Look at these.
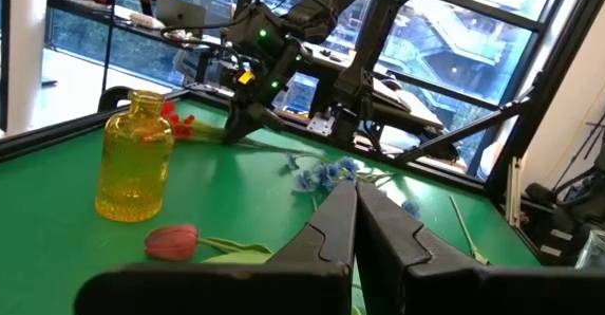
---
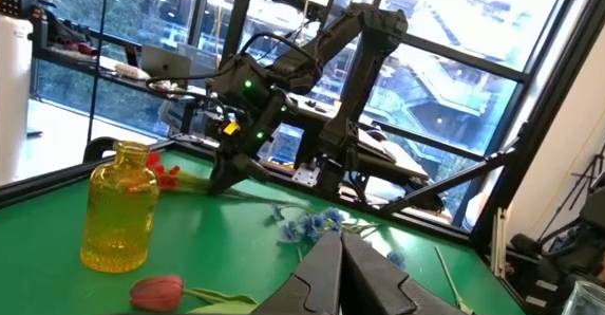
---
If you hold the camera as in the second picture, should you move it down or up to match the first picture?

Down

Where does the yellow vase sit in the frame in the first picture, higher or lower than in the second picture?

Higher

